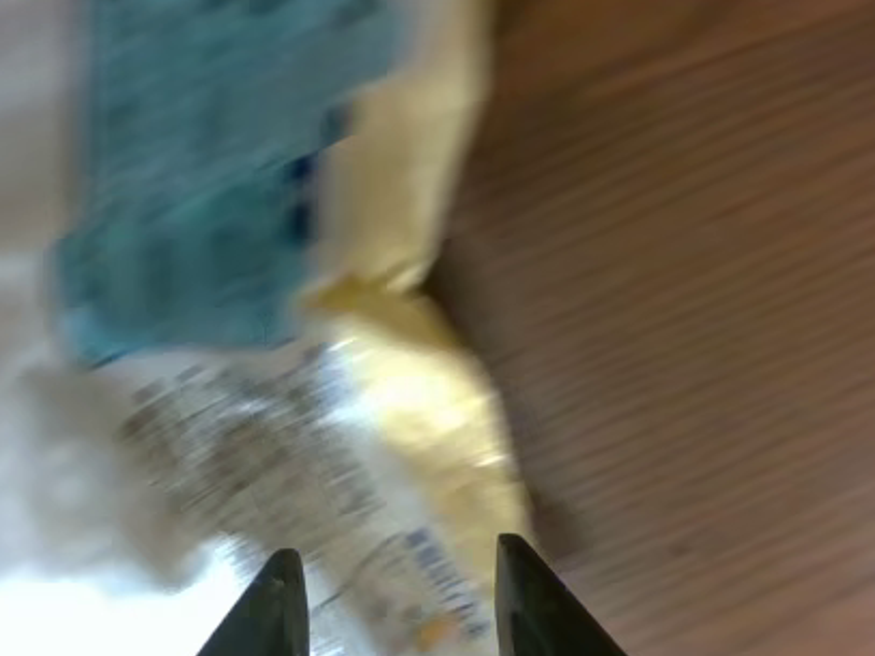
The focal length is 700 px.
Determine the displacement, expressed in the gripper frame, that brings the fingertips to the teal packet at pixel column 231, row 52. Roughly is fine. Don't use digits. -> Three centimetres left, seven centimetres up and five centimetres forward
